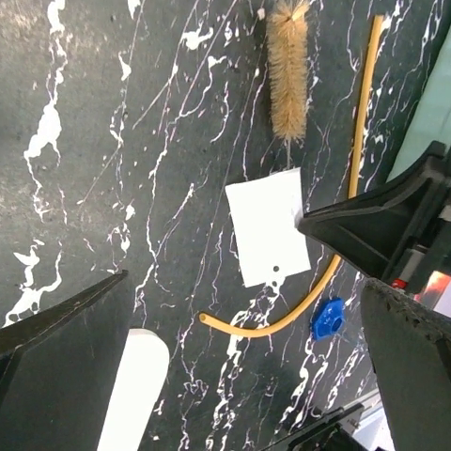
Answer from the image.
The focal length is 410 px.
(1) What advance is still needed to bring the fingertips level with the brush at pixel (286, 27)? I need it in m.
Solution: 0.182
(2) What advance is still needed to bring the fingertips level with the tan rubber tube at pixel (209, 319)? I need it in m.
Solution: 0.075
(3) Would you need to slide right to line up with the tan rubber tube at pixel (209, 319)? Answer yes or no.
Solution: No.
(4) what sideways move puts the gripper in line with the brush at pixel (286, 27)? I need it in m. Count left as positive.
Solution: -0.025
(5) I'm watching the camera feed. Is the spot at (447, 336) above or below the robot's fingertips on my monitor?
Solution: Below.
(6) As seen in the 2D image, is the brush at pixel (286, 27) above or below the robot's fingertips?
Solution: Above.
